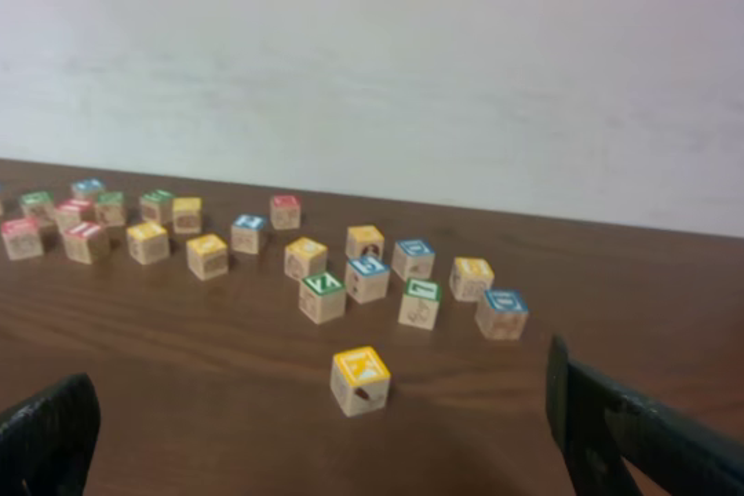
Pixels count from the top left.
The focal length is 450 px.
Q1. Tell me how far the end effector's fingertips are from the yellow cube at column 365, row 241. Answer in cm. Round it. Leave out the unit.
A1. 37

Q2. Compute the distance along the gripper's forward axis from the finger tips to the block at column 360, row 372. Answer in cm. Round it. Leave out the unit.
A2. 16

Q3. how far left or right do the fingers have to go to be in line with the block at column 360, row 372
Answer in cm. Round it. Leave out the unit. Positive means right.
A3. 3

